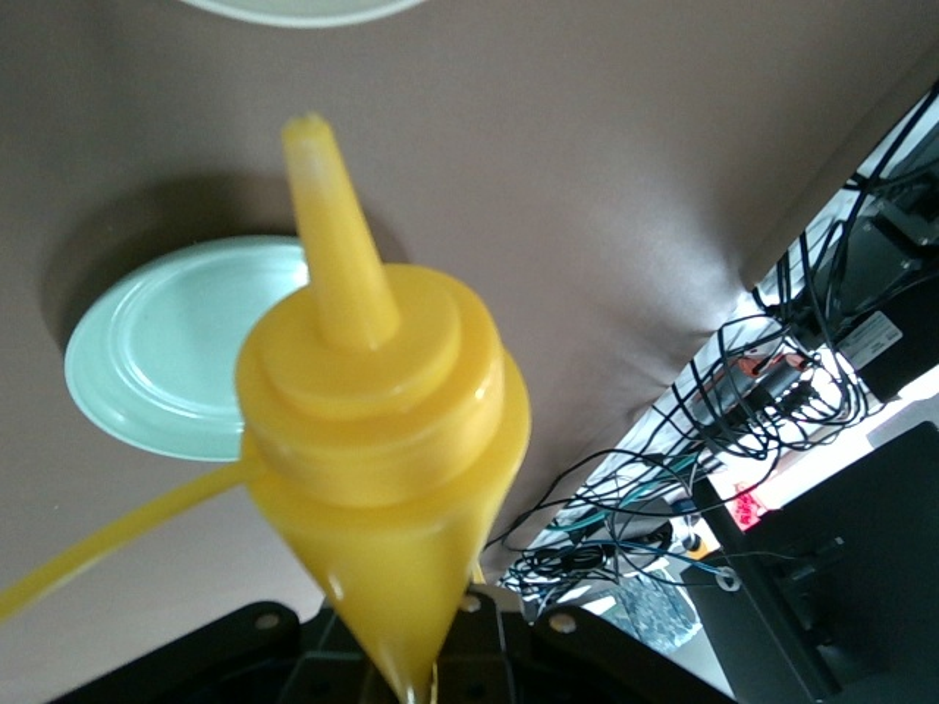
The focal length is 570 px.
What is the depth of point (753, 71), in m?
0.32
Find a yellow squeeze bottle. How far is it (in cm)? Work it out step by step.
Pixel: (383, 396)
Opposite edges: (250, 490), (489, 316)
Size in pixels = sqrt((489 - 250)^2 + (490 - 316)^2) = 296 px
True size ≈ 4.8 cm
Distance = focal length * true size / size in pixels = 570 * 4.8 / 296 = 9.2 cm
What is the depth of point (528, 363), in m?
0.48
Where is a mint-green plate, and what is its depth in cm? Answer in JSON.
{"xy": [151, 352], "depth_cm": 32.1}
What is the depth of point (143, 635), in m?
0.69
